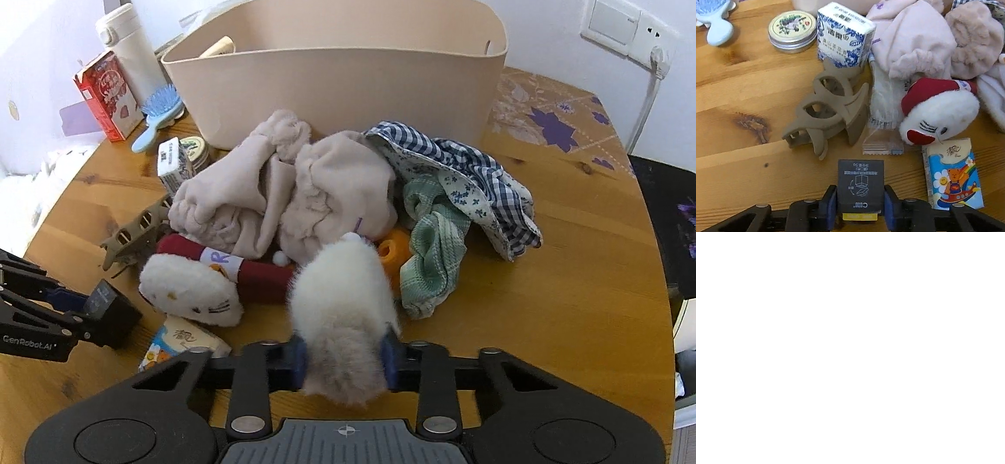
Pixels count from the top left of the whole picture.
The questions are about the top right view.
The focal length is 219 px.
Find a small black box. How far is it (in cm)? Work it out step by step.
Location: (860, 184)
Endpoints: (860, 220), (861, 159)
Size in pixels = sqrt((861 - 860)^2 + (220 - 159)^2) = 61 px
Real size: about 3.9 cm
Depth = focal length * real size / size in pixels = 219 * 3.9 / 61 = 14.0 cm
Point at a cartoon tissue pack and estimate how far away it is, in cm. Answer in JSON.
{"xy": [952, 175], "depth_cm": 16.6}
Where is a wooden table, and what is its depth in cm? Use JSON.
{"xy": [700, 110], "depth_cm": 18.2}
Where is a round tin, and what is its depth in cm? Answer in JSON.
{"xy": [792, 31], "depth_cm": 19.6}
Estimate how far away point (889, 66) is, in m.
0.166
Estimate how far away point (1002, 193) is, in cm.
18.9
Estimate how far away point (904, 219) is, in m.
0.097
